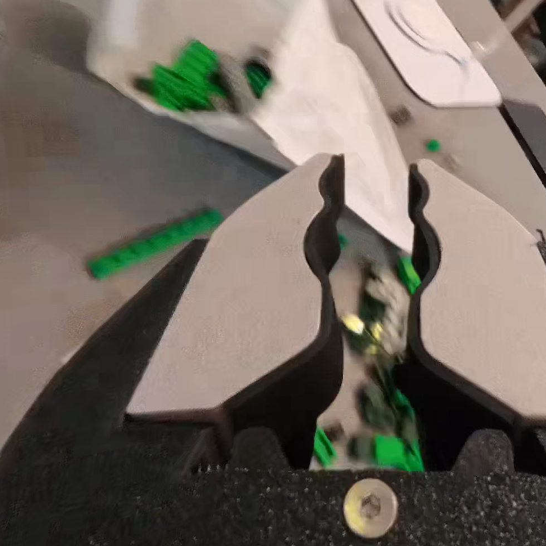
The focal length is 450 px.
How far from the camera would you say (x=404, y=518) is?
0.05 meters

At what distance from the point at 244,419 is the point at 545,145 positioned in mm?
536

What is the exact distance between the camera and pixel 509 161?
0.41 metres

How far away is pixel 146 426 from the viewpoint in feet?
0.23

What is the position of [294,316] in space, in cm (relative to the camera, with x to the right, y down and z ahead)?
(0.5, 0.7, 8.0)

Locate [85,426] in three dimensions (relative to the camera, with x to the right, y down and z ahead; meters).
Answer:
(-0.023, 0.019, 0.072)

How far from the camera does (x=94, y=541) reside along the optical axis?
57 millimetres

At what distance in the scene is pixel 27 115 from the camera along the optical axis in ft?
0.77

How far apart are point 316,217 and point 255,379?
40 millimetres

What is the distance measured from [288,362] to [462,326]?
1.13 inches

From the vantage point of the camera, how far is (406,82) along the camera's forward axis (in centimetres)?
38.6

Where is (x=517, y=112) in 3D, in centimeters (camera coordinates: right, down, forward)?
(29.4, -19.2, 47.1)

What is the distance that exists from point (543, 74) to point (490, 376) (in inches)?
97.47

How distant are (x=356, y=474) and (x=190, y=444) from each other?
2.3 centimetres

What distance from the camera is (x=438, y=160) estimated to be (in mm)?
359

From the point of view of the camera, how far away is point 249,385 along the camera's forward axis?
2.82 inches

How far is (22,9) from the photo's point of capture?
25.5cm
